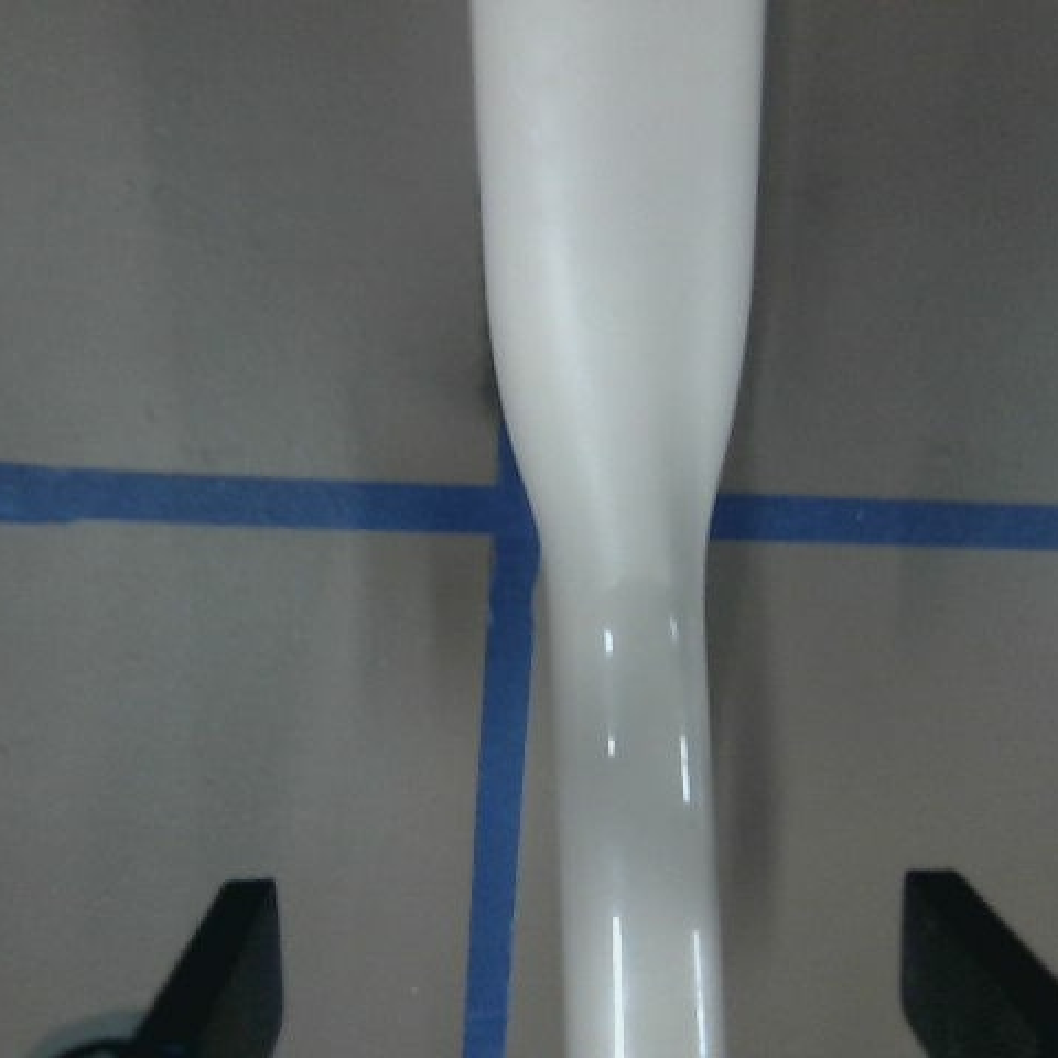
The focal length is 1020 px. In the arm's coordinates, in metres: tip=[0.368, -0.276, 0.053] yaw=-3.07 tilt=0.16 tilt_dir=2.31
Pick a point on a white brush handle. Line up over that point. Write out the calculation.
White brush handle: at (618, 104)
Spot straight below the gripper: (588, 904)
Error right in the picture ≈ 0.003 m
Error up in the picture ≈ 0.117 m
Picture right, in the arm's axes = (cos(yaw), sin(yaw)) = (cos(-3.07), sin(-3.07)) = (-0.997, -0.072)
Picture up, in the arm's axes = (-sin(yaw), cos(yaw)) = (0.072, -0.997)
Move = error right × picture right + error up × picture up = 0.003 × (-0.997, -0.072) + 0.117 × (0.072, -0.997) = (0.005, -0.117) m
New position = tip + move = (0.368, -0.276) + (0.005, -0.117) = (0.373, -0.393) m
Distance to move = √(0.005² + (-0.117)²) = 0.117 m
Lined up to begin with (within 0.02 m)? 0.117 ≥ 0.02, so no
